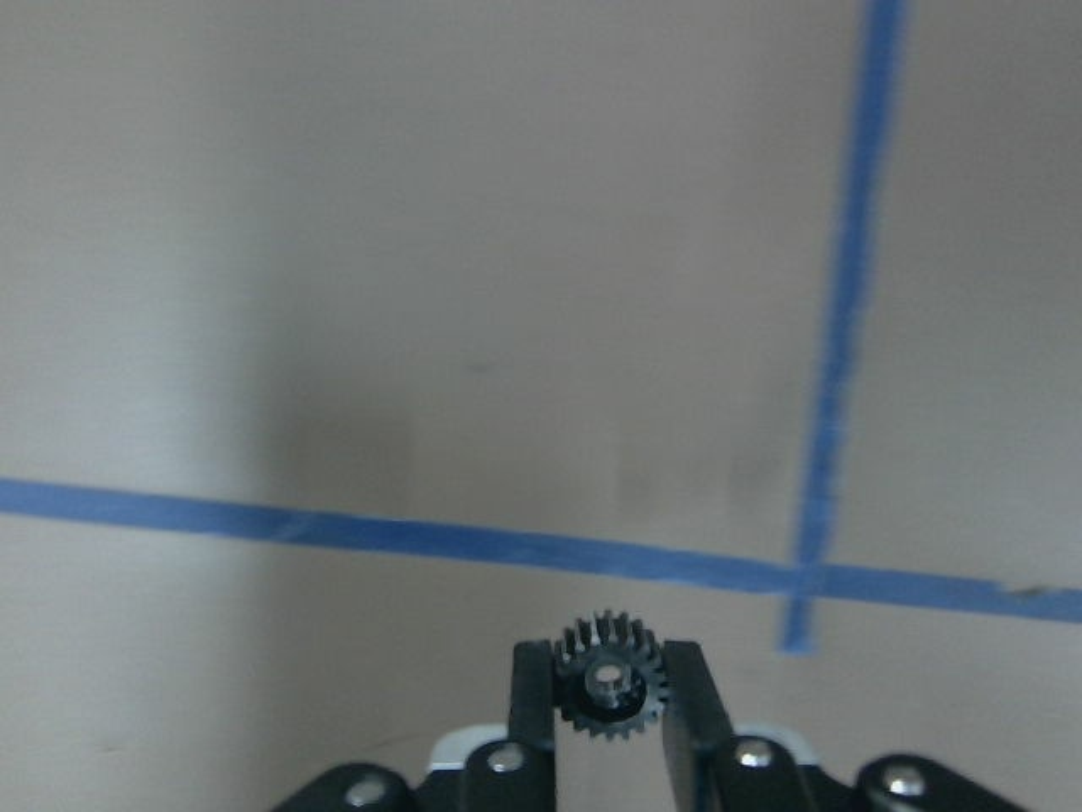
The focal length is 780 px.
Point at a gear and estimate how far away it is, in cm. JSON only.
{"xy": [611, 667], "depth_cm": 14.6}
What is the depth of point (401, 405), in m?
0.226
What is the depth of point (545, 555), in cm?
23.3
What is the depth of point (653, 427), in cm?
22.4
